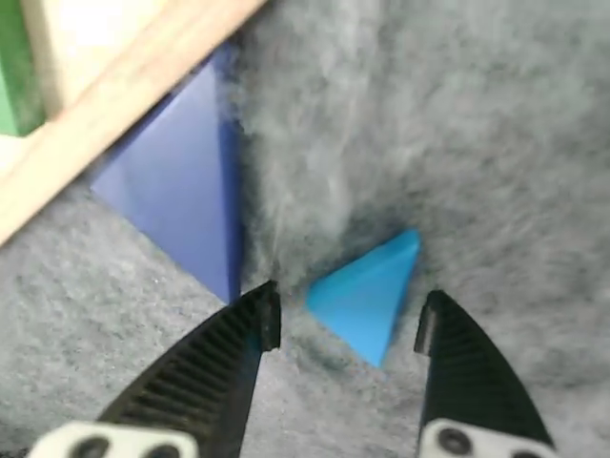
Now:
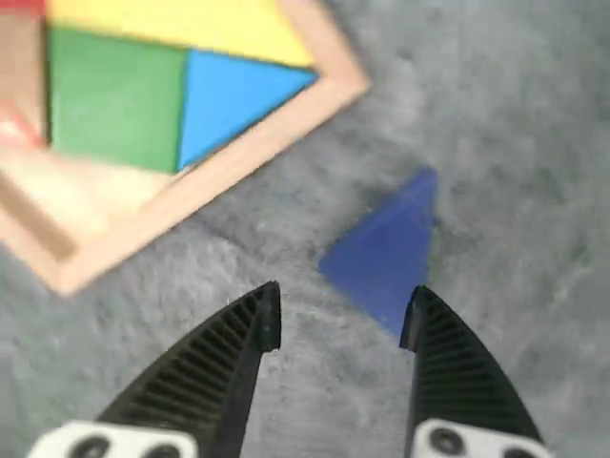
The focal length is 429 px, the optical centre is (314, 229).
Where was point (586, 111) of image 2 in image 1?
out of view
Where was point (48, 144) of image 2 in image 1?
out of view
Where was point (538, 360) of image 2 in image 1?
[561, 372]
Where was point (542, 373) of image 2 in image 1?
[566, 386]
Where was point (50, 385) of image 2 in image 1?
[0, 351]
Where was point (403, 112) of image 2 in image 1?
[345, 34]
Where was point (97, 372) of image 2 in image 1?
[39, 345]
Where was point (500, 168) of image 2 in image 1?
[516, 123]
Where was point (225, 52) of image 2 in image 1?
out of view
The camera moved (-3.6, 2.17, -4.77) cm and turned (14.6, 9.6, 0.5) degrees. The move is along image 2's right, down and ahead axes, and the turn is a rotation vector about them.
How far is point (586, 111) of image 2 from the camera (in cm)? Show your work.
Match in image 1: out of view, so can't triangulate
Depth by eye: about 13.5 cm
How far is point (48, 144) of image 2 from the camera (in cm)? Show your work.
Match in image 1: out of view, so can't triangulate
Depth by eye: about 12.7 cm
